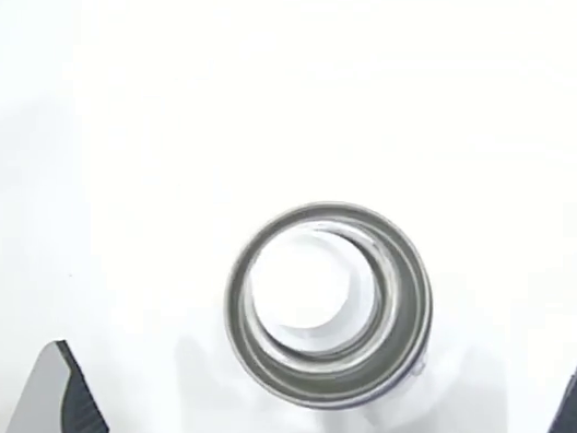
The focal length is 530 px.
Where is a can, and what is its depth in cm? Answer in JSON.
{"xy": [329, 300], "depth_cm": 9.3}
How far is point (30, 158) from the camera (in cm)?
23.3
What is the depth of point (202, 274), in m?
0.21
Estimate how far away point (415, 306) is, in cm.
10.8
